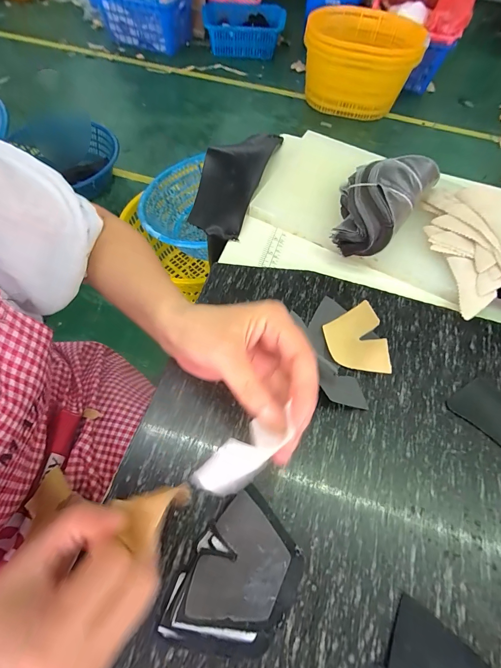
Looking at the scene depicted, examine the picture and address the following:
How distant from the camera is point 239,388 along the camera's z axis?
0.189m

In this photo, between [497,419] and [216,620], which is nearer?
[216,620]

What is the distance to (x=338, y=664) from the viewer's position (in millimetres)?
215

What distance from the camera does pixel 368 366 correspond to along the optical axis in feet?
1.003

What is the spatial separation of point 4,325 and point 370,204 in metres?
0.375

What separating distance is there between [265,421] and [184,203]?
3.821 ft

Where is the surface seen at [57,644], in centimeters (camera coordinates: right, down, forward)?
(-8.8, 14.1, 14.3)

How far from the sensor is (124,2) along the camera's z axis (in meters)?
1.939

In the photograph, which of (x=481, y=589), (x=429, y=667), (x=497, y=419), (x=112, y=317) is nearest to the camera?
(x=429, y=667)

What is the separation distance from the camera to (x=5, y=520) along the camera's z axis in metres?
0.271

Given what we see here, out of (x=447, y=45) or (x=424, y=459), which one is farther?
(x=447, y=45)

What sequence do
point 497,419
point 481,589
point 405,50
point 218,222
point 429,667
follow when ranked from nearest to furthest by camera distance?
point 429,667 < point 481,589 < point 497,419 < point 218,222 < point 405,50

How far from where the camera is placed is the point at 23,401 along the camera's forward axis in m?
0.244

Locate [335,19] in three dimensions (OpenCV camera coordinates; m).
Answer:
(0.507, -1.870, 1.865)

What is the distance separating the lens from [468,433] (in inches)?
11.60

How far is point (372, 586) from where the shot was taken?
237 millimetres

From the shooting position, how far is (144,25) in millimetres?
2005

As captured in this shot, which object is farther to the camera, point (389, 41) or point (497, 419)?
point (389, 41)

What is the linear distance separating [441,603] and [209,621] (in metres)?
0.172

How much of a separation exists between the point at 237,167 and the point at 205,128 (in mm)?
1671

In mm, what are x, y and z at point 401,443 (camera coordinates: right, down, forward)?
(138, 100, 288)

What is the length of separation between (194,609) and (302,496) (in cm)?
10.9

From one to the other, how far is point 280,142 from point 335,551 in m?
0.547
